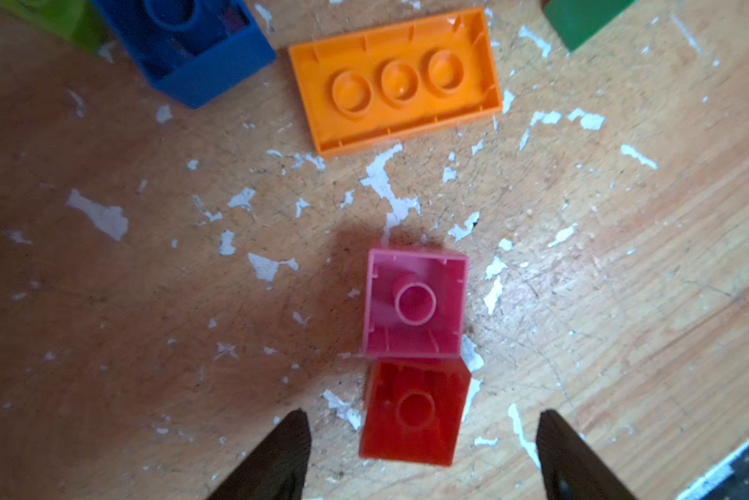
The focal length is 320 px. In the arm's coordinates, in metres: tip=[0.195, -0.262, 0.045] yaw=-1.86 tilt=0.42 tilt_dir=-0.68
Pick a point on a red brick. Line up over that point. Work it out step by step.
Red brick: pixel (412, 412)
Going straight down, the gripper lands at: (415, 401)
Error right in the image ≈ -0.001 m
Error up in the image ≈ -0.004 m
Image right, in the arm's axes = (cos(yaw), sin(yaw)) = (cos(-1.86), sin(-1.86)) = (-0.285, -0.958)
Image up, in the arm's axes = (-sin(yaw), cos(yaw)) = (0.958, -0.285)
Move = error right × image right + error up × image up = -0.001 × (-0.285, -0.958) + (-0.004) × (0.958, -0.285) = (-0.004, 0.002) m
Target = tip + move = (0.195, -0.262) + (-0.004, 0.002) = (0.191, -0.260) m
Length of the move = √((-0.004)² + 0.002²) = 0.004 m
Lined up before moving (within 0.02 m)? 0.004 < 0.02, so yes
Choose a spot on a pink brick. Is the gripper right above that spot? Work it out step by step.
Pink brick: pixel (414, 303)
Going straight down, the gripper lands at: (415, 401)
Error right in the image ≈ 0.000 m
Error up in the image ≈ 0.032 m
Image right, in the arm's axes = (cos(yaw), sin(yaw)) = (cos(-1.86), sin(-1.86)) = (-0.285, -0.958)
Image up, in the arm's axes = (-sin(yaw), cos(yaw)) = (0.958, -0.285)
Move = error right × image right + error up × image up = 0.000 × (-0.285, -0.958) + 0.032 × (0.958, -0.285) = (0.031, -0.009) m
Target = tip + move = (0.195, -0.262) + (0.031, -0.009) = (0.226, -0.271) m
Length of the move = √(0.031² + (-0.009)²) = 0.032 m
Lined up (within 0.02 m)? 0.032 ≥ 0.02, so no
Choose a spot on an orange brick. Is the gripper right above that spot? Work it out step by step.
Orange brick: pixel (395, 80)
Going straight down, the gripper lands at: (415, 401)
Error right in the image ≈ -0.006 m
Error up in the image ≈ 0.101 m
Image right, in the arm's axes = (cos(yaw), sin(yaw)) = (cos(-1.86), sin(-1.86)) = (-0.285, -0.958)
Image up, in the arm's axes = (-sin(yaw), cos(yaw)) = (0.958, -0.285)
Move = error right × image right + error up × image up = -0.006 × (-0.285, -0.958) + 0.101 × (0.958, -0.285) = (0.098, -0.023) m
Target = tip + move = (0.195, -0.262) + (0.098, -0.023) = (0.293, -0.285) m
Length of the move = √(0.098² + (-0.023)²) = 0.101 m
Lined up (within 0.02 m)? 0.101 ≥ 0.02, so no
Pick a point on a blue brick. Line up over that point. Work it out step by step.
Blue brick: pixel (185, 38)
Going straight down, the gripper lands at: (415, 401)
Error right in the image ≈ -0.065 m
Error up in the image ≈ 0.105 m
Image right, in the arm's axes = (cos(yaw), sin(yaw)) = (cos(-1.86), sin(-1.86)) = (-0.285, -0.958)
Image up, in the arm's axes = (-sin(yaw), cos(yaw)) = (0.958, -0.285)
Move = error right × image right + error up × image up = -0.065 × (-0.285, -0.958) + 0.105 × (0.958, -0.285) = (0.119, 0.032) m
Target = tip + move = (0.195, -0.262) + (0.119, 0.032) = (0.314, -0.230) m
Length of the move = √(0.119² + 0.032²) = 0.123 m
Lined up before moving (within 0.02 m)? 0.123 ≥ 0.02, so no
